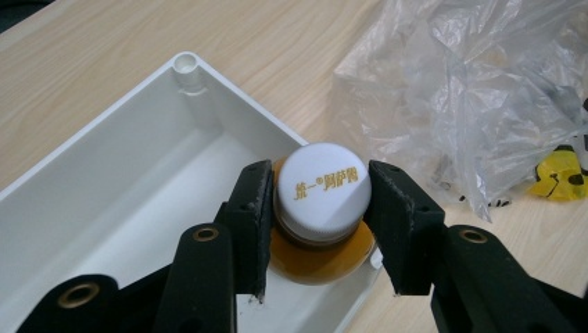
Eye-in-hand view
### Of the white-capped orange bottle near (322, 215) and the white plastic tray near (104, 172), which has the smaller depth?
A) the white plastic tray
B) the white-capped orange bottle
B

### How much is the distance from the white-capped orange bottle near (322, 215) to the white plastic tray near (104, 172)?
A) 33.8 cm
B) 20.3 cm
B

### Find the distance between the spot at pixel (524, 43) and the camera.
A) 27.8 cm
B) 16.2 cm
A

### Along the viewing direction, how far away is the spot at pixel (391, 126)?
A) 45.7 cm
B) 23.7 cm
B

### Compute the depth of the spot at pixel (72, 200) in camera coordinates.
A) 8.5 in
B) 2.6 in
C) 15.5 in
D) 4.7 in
A

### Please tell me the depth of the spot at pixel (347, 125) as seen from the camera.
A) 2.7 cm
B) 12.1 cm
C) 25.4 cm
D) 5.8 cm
C

